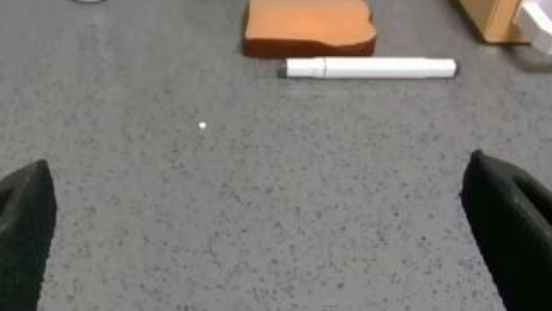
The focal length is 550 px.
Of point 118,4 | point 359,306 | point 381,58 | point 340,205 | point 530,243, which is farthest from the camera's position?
point 118,4

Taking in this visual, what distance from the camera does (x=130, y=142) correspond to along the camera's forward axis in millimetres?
403

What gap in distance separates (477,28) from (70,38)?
1.254 feet

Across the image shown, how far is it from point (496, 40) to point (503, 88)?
6.7cm

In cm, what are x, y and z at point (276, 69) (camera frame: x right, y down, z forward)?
(-0.2, -7.5, 49.3)

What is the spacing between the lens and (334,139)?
42.3 centimetres

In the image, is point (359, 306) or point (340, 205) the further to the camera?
point (340, 205)

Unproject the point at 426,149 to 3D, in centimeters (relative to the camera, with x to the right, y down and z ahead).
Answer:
(10.9, -0.4, 42.1)

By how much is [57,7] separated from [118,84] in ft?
0.545

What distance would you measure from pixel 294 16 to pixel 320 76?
0.074 metres

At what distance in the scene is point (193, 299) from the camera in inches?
11.95

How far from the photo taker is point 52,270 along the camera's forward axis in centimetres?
31.0

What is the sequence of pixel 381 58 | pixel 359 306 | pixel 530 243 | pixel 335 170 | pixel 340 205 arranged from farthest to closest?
pixel 381 58 > pixel 335 170 > pixel 340 205 > pixel 359 306 > pixel 530 243

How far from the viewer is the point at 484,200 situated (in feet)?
0.379

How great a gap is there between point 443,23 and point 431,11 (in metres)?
0.026

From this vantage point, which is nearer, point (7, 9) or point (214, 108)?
point (214, 108)

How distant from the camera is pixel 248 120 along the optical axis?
0.433m

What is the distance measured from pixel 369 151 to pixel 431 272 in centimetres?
11.2

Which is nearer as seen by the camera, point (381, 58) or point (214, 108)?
point (214, 108)

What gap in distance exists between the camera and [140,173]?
1.245 feet

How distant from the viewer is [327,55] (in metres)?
0.493

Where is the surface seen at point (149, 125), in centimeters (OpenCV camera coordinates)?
(-9.8, -2.3, 41.9)

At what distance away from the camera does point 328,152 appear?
41.0cm
